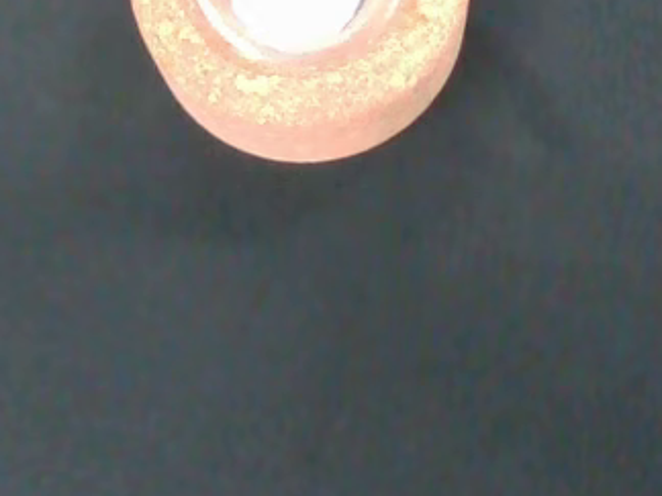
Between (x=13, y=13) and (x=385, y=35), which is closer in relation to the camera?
(x=385, y=35)

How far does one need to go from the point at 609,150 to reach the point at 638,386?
0.185ft

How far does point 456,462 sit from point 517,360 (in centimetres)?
2.8

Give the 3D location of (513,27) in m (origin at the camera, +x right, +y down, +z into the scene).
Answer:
(0.045, -0.054, 0.306)

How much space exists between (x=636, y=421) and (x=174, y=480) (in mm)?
106

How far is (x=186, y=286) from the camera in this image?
297 millimetres

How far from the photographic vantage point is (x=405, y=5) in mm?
276

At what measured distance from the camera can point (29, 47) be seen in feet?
1.017

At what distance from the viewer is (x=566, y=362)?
290mm

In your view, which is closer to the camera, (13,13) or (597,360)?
(597,360)

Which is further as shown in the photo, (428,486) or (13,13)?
(13,13)

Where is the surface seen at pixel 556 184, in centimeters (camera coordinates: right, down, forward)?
(5.4, -1.5, 29.8)

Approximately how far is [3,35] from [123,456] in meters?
0.109

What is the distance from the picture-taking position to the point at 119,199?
0.990 ft

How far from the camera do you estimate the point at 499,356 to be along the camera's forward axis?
0.291m

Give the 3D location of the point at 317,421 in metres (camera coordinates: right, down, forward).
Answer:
(-0.003, 0.040, 0.290)

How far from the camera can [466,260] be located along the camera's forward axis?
29.6 cm

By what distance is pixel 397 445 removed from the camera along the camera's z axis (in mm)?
288

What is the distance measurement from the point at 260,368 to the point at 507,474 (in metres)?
0.062

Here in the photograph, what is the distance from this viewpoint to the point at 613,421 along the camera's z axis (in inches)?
11.30

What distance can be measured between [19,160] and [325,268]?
80 millimetres
